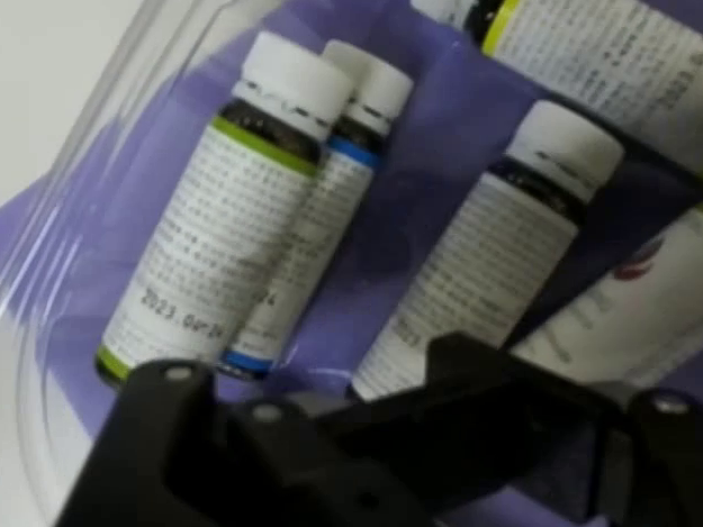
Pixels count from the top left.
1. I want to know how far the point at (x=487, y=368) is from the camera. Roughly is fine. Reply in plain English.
It's roughly 14 cm from the lens.
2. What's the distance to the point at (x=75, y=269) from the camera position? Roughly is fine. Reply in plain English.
Approximately 21 cm.
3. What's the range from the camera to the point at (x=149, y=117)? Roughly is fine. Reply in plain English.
I'd say 21 cm.
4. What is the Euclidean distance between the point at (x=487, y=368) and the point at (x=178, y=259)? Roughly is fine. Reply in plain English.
My estimate is 7 cm.
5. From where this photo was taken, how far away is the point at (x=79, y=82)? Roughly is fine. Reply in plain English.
Looks like 21 cm.
